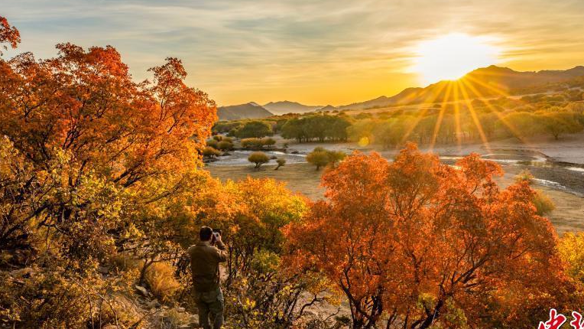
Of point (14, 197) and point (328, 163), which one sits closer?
point (14, 197)

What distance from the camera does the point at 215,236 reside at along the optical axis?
9361mm

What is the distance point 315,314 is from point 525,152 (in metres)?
72.1

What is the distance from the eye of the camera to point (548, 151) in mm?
69419

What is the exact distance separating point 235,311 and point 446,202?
827 cm

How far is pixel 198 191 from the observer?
1487 centimetres

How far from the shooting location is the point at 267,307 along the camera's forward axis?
12.5m

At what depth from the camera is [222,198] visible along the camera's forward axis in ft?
48.5

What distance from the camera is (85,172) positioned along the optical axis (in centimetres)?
1107

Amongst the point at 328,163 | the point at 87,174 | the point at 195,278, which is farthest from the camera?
the point at 328,163

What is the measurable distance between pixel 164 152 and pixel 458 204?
38.2 ft

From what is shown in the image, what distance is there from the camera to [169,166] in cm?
1508

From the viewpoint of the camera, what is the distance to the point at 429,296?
10.0 meters

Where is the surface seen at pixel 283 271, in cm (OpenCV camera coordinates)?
(-31, 406, 1310)

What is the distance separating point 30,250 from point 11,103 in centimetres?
508

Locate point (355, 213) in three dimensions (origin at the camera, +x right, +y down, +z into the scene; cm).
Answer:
(211, 160, 1131)

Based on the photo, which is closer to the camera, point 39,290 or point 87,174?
point 39,290

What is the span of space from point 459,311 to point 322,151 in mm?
63730

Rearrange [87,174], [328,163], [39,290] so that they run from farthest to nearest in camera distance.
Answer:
[328,163]
[87,174]
[39,290]

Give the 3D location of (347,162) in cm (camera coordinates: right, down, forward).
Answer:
(202, -6, 1251)

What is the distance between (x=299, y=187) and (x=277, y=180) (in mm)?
7236

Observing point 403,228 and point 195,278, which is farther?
point 403,228

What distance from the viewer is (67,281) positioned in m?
7.49
